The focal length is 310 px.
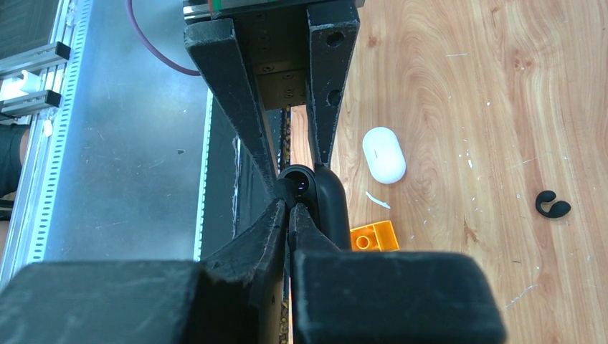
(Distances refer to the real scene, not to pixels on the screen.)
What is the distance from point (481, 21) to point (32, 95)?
2.663 ft

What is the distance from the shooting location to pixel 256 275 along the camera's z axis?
0.061m

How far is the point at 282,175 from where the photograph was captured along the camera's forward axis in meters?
0.172

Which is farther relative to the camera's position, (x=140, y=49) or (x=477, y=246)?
(x=140, y=49)

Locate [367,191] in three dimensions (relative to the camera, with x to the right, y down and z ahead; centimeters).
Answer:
(7.8, 2.5, 36.3)

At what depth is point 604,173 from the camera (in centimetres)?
28.6

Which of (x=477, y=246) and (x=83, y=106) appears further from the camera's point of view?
(x=83, y=106)

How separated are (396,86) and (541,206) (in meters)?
0.198

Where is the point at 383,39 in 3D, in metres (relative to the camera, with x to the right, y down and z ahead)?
(0.107, -0.169, 0.398)

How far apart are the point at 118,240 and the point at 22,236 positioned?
25.8cm

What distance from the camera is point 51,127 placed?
622mm

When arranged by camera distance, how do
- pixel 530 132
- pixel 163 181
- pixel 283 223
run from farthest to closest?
pixel 163 181 > pixel 530 132 > pixel 283 223

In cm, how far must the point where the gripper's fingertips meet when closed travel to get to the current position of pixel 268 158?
3.4

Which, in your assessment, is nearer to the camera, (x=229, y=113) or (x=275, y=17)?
(x=275, y=17)

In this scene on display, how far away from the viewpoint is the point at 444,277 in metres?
0.032

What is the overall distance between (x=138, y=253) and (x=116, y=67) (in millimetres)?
362

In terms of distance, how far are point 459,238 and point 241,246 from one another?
0.295 metres

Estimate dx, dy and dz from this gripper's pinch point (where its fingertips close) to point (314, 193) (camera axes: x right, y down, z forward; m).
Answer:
(0.013, -0.006, 0.004)

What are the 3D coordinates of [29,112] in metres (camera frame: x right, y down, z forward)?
(-0.585, -0.124, 0.655)

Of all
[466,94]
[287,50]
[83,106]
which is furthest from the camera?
[83,106]

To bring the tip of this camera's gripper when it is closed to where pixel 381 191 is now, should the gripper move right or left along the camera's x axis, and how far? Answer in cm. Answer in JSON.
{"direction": "right", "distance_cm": 9.9}

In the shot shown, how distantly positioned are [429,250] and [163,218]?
0.370 metres

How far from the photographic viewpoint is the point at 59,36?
68.5 centimetres

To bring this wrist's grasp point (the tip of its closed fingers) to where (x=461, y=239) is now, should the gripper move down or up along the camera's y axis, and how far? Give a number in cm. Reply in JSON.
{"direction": "down", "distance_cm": 5.3}

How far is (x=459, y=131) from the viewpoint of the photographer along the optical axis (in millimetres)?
340

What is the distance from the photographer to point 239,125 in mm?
157

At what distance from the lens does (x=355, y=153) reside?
37.8 cm
